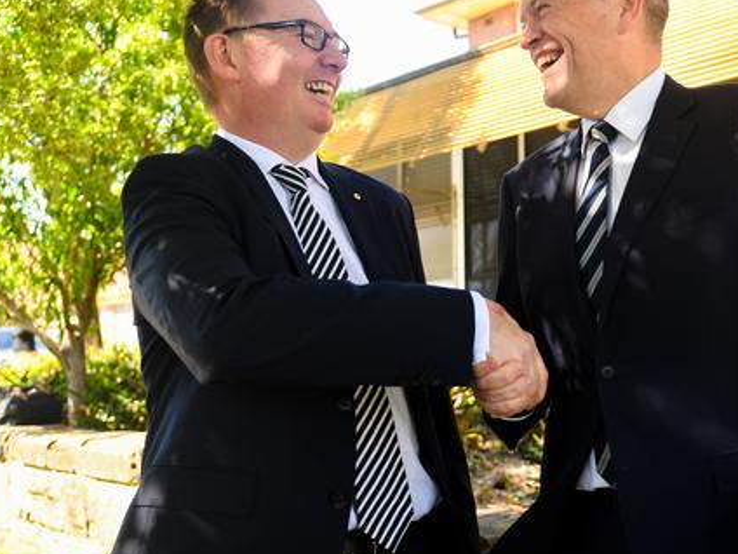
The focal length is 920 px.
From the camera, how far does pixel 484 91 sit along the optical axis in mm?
13390

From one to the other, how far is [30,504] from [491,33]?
66.4 feet

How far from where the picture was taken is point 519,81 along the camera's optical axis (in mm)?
12712

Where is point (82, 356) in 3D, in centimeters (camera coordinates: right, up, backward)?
(-317, -88, -1054)

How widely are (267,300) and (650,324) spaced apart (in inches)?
30.8

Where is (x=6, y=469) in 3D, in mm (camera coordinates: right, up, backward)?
(-2974, -1578, -7855)

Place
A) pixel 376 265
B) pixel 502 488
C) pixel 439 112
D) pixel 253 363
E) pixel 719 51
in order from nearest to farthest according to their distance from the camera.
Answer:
pixel 253 363 → pixel 376 265 → pixel 502 488 → pixel 719 51 → pixel 439 112

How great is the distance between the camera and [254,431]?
193cm

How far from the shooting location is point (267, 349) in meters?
1.73

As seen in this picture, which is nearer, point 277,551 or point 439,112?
point 277,551

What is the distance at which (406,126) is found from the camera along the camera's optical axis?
14.8 m

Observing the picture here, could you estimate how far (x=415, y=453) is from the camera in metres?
2.20

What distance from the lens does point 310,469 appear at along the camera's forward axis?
1.95 metres

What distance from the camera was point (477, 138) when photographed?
1292 cm

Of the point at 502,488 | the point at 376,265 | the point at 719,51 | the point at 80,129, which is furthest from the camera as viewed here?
the point at 719,51

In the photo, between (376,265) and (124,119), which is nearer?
(376,265)

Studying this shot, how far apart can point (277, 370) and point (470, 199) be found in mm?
14212

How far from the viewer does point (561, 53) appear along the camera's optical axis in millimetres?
2187

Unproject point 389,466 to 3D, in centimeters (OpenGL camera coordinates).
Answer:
(5, -43, -212)

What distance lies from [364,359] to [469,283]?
13.8m

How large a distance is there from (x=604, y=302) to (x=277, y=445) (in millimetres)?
744

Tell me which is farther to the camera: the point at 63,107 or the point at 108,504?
the point at 63,107

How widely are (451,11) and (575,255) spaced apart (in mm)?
24440
